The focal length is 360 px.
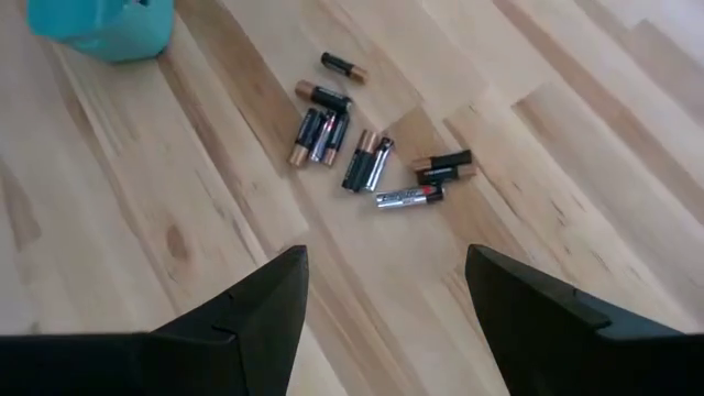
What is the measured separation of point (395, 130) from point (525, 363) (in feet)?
0.747

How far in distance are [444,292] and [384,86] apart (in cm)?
16.8

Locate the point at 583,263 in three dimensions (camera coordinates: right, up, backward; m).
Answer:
(0.156, -0.044, -0.246)

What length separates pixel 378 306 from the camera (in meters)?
0.268

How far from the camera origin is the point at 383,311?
0.876ft

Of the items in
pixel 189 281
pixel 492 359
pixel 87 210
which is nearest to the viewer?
pixel 492 359

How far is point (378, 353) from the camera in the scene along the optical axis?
263 millimetres

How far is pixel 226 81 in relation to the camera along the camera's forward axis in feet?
1.057

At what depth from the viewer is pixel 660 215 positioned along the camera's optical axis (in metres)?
0.241

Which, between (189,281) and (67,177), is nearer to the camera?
(189,281)

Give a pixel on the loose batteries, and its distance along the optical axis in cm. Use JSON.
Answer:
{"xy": [369, 160], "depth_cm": 27.7}

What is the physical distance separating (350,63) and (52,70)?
319 mm

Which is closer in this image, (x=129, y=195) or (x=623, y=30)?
(x=623, y=30)

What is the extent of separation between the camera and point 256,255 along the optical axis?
0.960ft

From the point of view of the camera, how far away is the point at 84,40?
0.965ft

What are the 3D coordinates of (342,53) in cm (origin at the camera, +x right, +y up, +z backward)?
(-1.4, 12.4, -30.4)

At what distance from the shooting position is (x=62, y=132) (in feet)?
1.154

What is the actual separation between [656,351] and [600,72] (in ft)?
0.915
